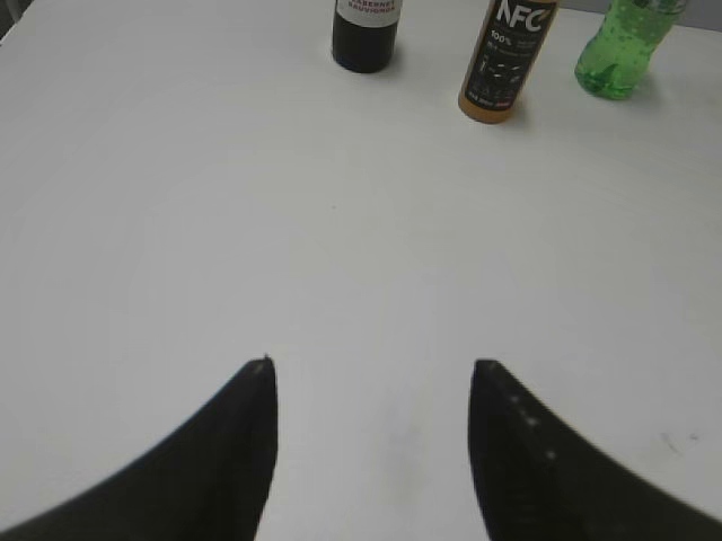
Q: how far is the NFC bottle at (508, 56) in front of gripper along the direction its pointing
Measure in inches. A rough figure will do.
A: ~15 inches
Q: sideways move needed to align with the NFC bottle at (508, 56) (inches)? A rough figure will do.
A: 4 inches to the right
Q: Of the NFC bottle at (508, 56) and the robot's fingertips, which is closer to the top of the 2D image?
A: The NFC bottle at (508, 56)
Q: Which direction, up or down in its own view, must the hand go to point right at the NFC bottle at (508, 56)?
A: Up
